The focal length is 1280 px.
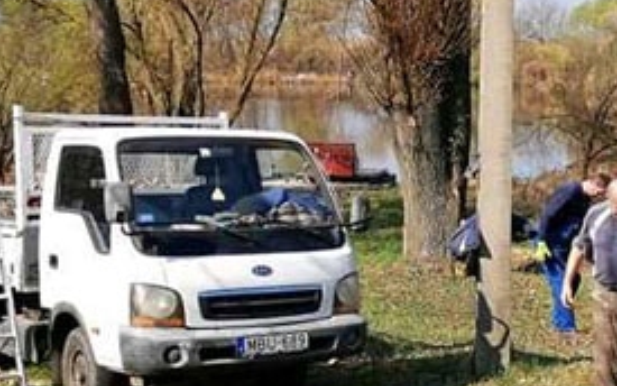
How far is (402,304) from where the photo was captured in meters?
15.5

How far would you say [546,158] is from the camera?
4247 centimetres

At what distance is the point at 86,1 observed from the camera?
2360 cm

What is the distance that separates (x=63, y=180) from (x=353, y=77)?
9.79 metres

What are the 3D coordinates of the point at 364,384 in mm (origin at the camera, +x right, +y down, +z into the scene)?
(452, 1546, 10374)

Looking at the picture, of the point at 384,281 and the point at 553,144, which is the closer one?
the point at 384,281

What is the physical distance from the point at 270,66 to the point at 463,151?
44.0 ft

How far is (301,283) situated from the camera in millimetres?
9048

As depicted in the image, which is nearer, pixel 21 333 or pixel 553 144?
pixel 21 333

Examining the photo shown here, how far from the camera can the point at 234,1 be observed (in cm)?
2349

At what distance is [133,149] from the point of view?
9412 mm

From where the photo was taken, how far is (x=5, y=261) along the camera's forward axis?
10100 millimetres

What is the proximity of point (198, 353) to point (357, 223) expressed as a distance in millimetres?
1661

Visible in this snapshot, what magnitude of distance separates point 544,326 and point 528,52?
1142 inches

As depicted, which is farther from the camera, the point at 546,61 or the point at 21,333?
the point at 546,61

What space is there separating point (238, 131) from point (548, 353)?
3.89m

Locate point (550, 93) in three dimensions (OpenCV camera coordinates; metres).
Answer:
(6.83, -2.82, 36.11)

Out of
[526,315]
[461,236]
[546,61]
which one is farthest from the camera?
[546,61]

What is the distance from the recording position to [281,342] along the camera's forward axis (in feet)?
29.2

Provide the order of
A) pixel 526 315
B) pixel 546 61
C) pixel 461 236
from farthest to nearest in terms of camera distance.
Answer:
pixel 546 61 → pixel 526 315 → pixel 461 236

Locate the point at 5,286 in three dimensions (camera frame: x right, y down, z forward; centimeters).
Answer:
(-239, 73, 1008)

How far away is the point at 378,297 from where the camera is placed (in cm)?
1594

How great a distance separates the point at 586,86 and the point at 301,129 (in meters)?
19.0
